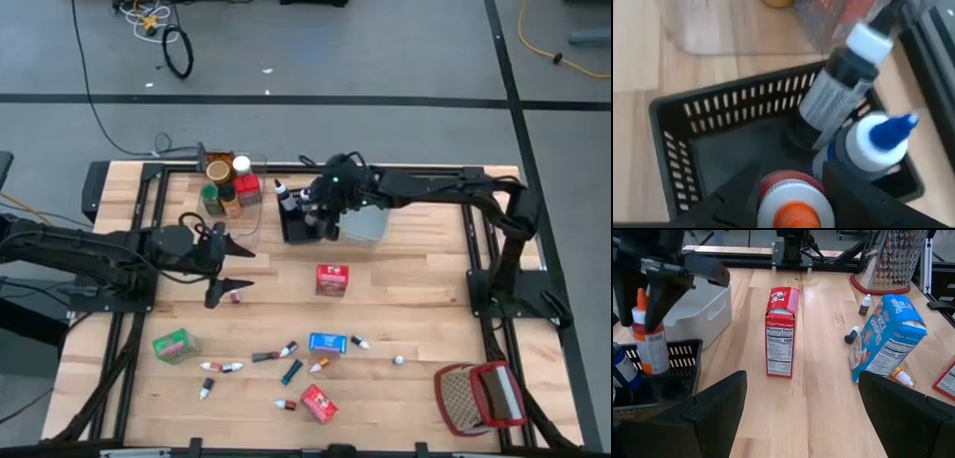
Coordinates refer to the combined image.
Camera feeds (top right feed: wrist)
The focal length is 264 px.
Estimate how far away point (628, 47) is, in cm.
24.2
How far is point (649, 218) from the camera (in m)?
0.193
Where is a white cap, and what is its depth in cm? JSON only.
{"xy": [870, 44], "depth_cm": 16.0}
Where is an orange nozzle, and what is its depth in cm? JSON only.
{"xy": [790, 218], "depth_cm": 8.2}
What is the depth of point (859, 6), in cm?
21.3
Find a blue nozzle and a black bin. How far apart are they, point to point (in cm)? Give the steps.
Blue nozzle: pixel (881, 137), depth ≈ 12.3 cm
Black bin: pixel (697, 119), depth ≈ 20.0 cm
Gap across the image ≈ 10.9 cm
Depth gap = 20.0 - 12.3 = 7.7 cm
Straight-line distance = √(gap across the image² + depth gap²) = √(10.9² + 7.7²) = 13.3 cm
